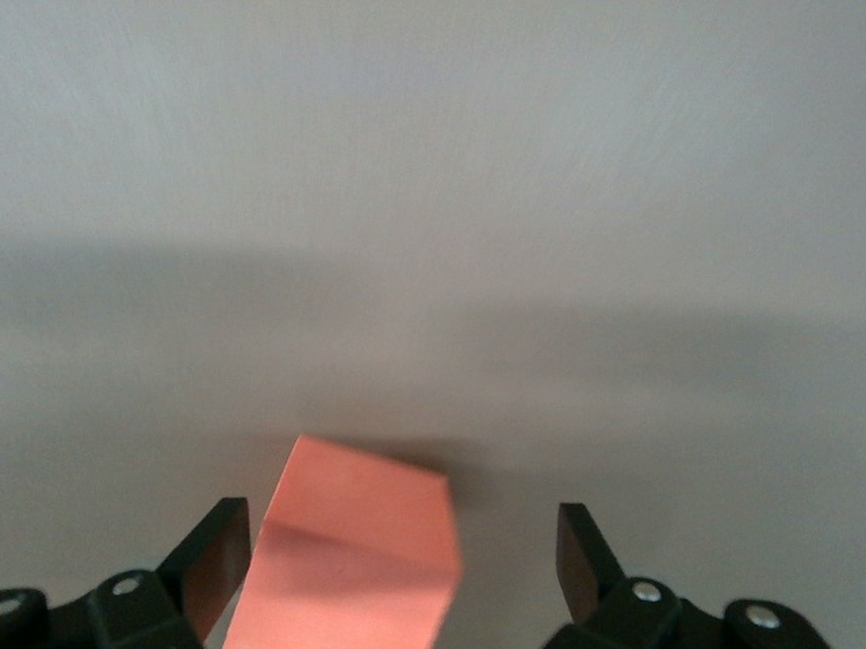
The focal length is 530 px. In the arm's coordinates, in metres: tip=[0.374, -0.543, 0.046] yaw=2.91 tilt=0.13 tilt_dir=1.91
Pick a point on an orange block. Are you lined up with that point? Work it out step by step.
Orange block: pixel (356, 561)
Spot straight below the gripper: (403, 498)
Error right in the image ≈ -0.015 m
Error up in the image ≈ -0.007 m
Image right, in the arm's axes = (cos(yaw), sin(yaw)) = (cos(2.91), sin(2.91)) = (-0.973, 0.230)
Image up, in the arm's axes = (-sin(yaw), cos(yaw)) = (-0.230, -0.973)
Move = error right · image right + error up · image up = -0.015 · (-0.973, 0.230) + (-0.007) · (-0.230, -0.973) = (0.016, 0.003) m
Target = tip + move = (0.374, -0.543) + (0.016, 0.003) = (0.390, -0.540) m
Distance to move = √(0.016² + 0.003²) = 0.016 m
Lined up (within 0.02 m)? 0.016 < 0.02, so yes
